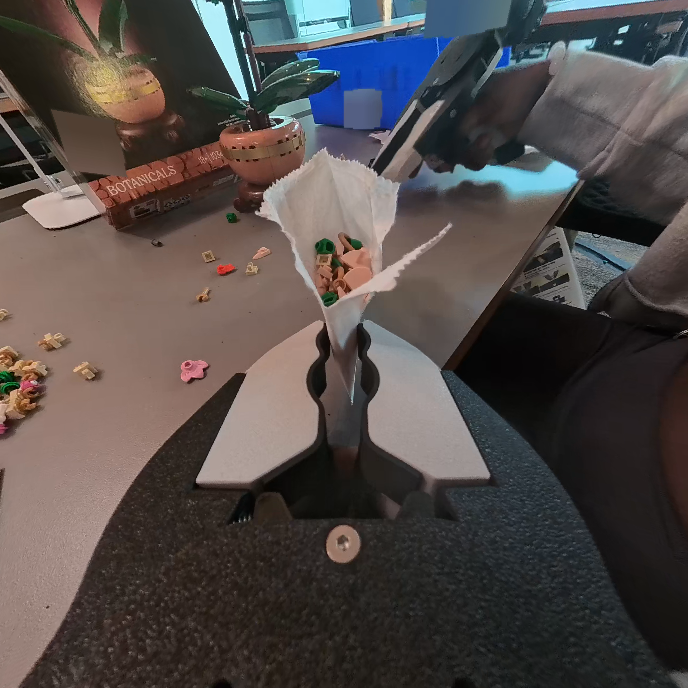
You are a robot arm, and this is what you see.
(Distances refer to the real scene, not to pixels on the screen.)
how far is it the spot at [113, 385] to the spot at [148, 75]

I'd say 0.312 meters.

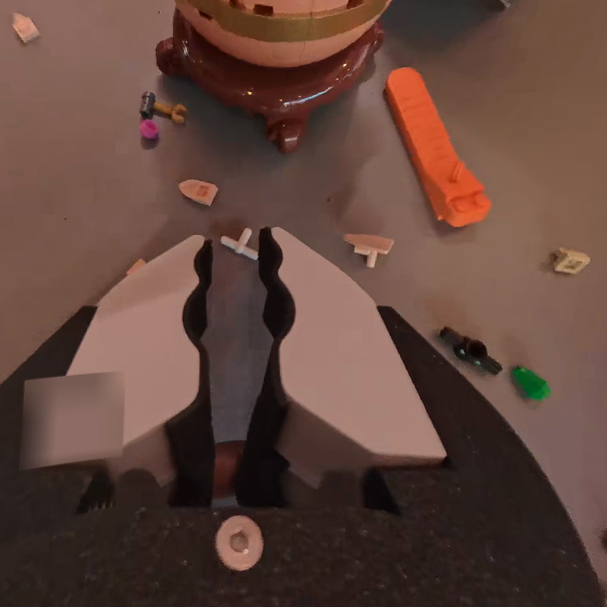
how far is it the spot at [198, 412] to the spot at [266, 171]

I'd say 0.116 meters.

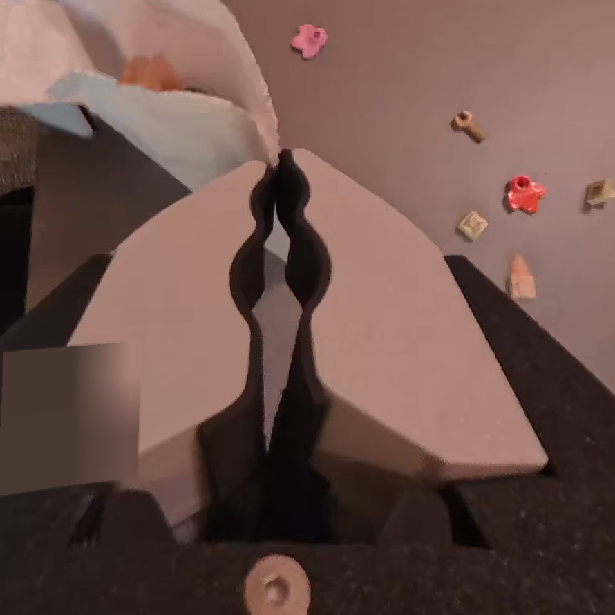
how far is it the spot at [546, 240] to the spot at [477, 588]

I'd say 0.183 meters.

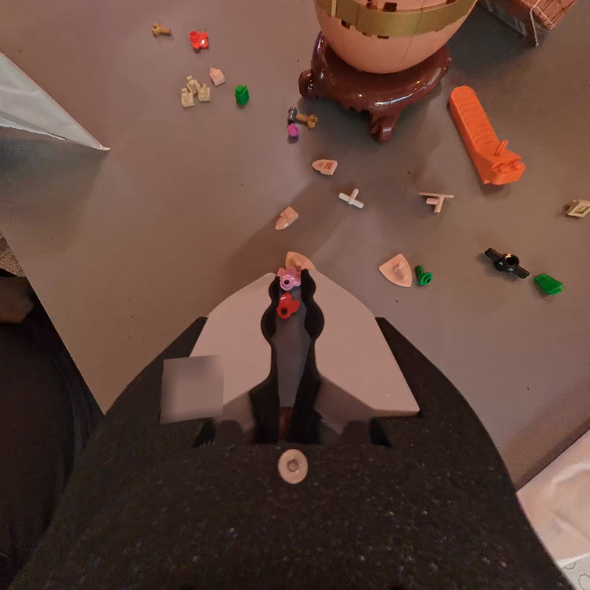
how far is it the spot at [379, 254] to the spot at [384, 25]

I'd say 0.101 meters.

